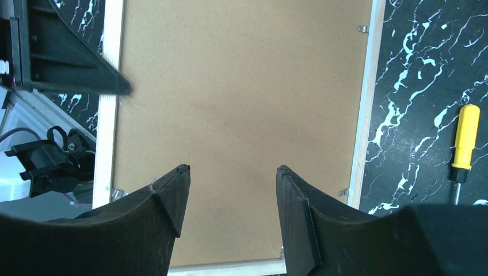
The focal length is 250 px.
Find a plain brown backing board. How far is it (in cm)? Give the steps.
Position in the image: (241, 68)
Endpoints: (117, 124), (354, 138)
Apparent span = √((354 - 117)² + (138 - 124)²) = 237 px
Real span ≈ 29.6 cm
Depth = focal length × real span / apparent span = 250 × 29.6 / 237 = 31.2 cm
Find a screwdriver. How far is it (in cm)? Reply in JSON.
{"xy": [468, 121], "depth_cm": 31.1}
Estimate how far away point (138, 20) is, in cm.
24.8
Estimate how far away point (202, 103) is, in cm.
27.6
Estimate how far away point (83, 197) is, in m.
0.55
